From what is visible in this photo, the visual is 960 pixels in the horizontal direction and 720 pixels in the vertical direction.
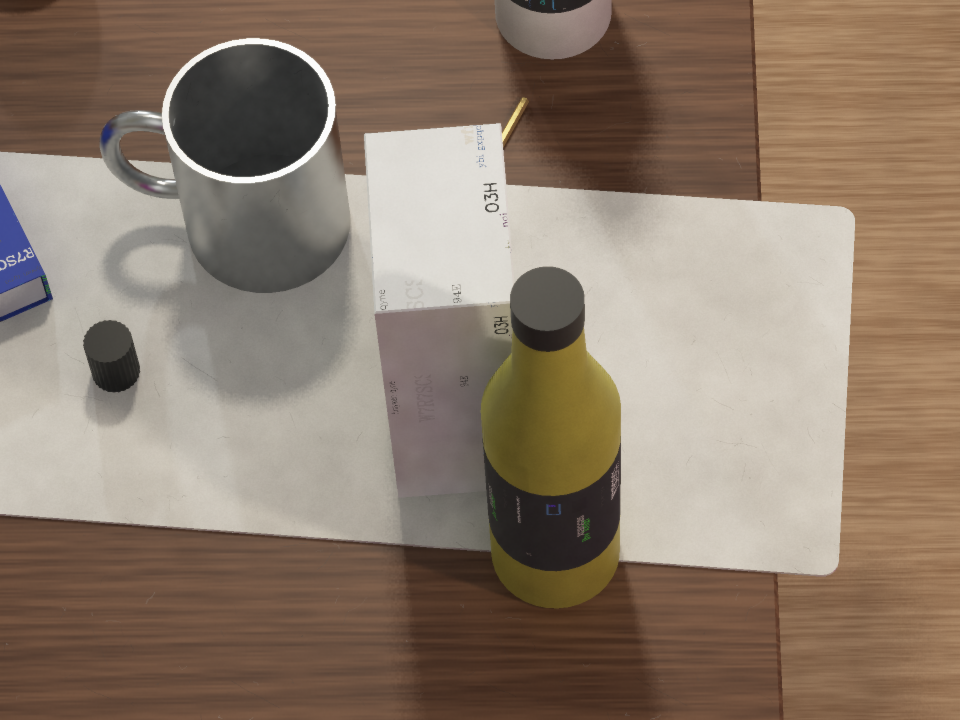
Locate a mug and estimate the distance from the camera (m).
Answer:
(248,135), 1.533 m

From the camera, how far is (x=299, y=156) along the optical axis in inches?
60.87

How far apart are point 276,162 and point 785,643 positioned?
725 mm

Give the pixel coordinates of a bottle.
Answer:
(552,450)

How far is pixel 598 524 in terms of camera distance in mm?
1367

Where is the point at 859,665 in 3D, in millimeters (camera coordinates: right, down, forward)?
(260, 209, 2123)

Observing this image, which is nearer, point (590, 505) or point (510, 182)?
point (590, 505)

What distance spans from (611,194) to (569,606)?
0.225 m

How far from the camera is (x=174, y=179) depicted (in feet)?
4.978

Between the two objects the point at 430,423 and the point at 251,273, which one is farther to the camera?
the point at 251,273

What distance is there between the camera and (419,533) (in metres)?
1.449

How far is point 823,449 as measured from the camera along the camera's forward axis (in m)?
1.463

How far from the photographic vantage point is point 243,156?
1.547 metres

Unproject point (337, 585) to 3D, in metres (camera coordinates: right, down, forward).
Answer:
(-0.066, 0.105, 1.439)

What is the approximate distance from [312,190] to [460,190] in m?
0.140

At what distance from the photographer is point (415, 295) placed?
1310 millimetres

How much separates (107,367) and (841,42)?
1044mm

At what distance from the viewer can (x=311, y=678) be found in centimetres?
141.6

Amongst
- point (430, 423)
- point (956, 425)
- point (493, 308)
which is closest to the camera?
point (493, 308)
